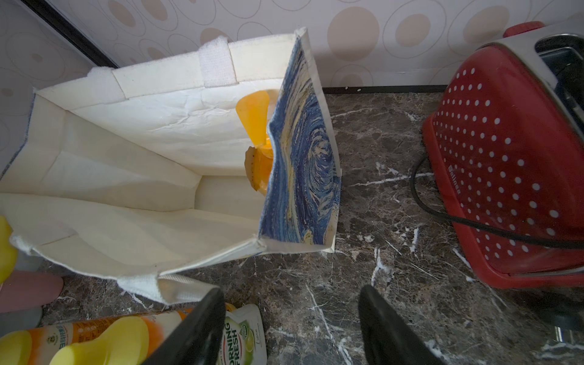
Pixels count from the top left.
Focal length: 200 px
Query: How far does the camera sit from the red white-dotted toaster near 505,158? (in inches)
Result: roughly 8.4 in
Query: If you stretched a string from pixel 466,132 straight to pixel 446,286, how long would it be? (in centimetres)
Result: roughly 21.0 cm
